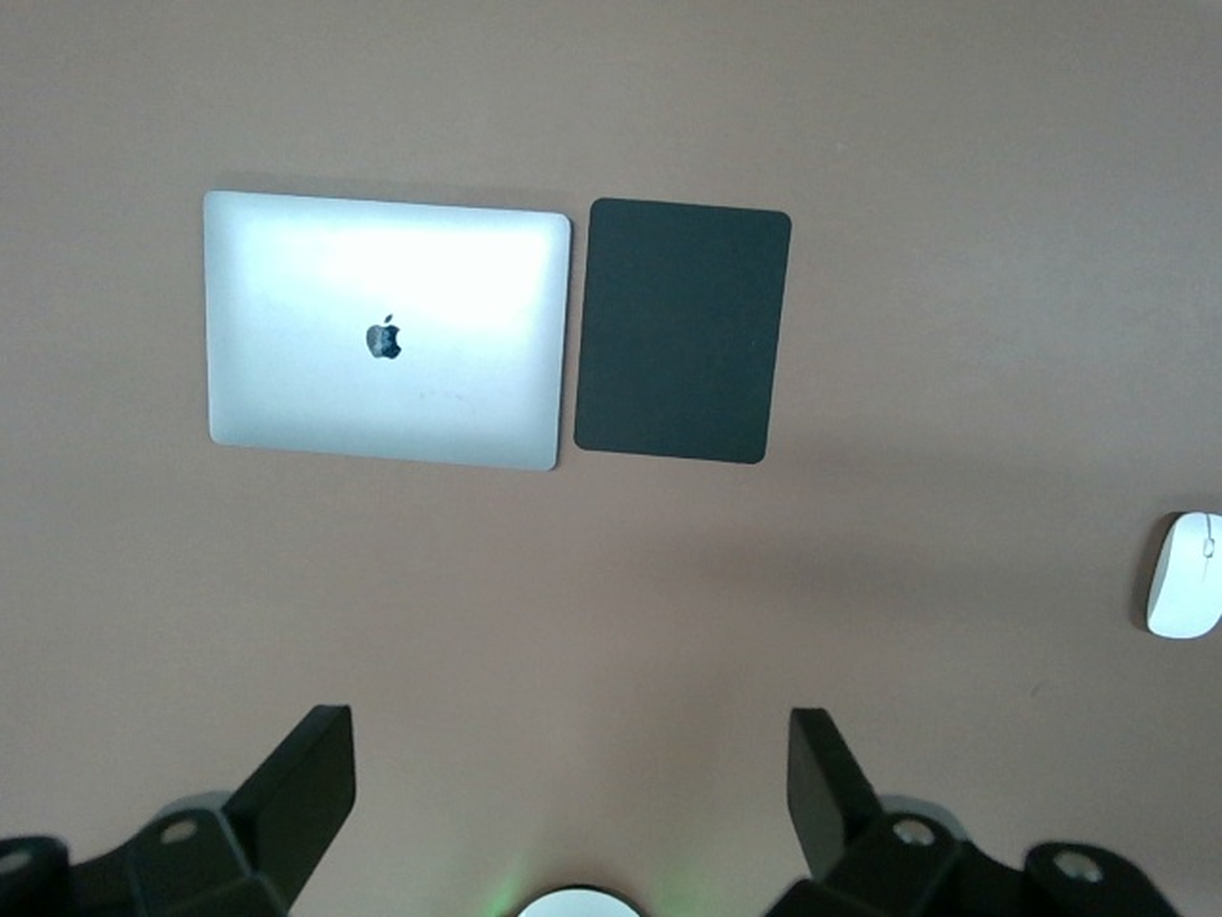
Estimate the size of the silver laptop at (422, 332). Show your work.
True span ~ 30.6 cm
Edges: (206, 318), (562, 342)
Apparent span = sqrt((562 - 206)**2 + (342 - 318)**2) = 357 px
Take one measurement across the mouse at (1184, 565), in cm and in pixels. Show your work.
True span ~ 10.9 cm
Edges: (1184, 514), (1184, 637)
Apparent span = 637 - 514 = 123 px
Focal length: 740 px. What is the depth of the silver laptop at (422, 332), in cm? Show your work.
Depth = focal length * true span / apparent span = 740 * 30.6 / 357 = 63.4 cm
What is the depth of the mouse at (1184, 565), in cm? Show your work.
Depth = focal length * true span / apparent span = 740 * 10.9 / 123 = 65.6 cm
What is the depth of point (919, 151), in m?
0.585
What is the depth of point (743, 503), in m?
0.642
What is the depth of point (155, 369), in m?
0.637
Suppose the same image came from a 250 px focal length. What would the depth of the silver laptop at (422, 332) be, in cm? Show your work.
Depth = focal length * true span / apparent span = 250 * 30.6 / 357 = 21.4 cm
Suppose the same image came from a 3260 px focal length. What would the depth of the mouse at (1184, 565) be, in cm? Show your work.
Depth = focal length * true span / apparent span = 3260 * 10.9 / 123 = 288.9 cm
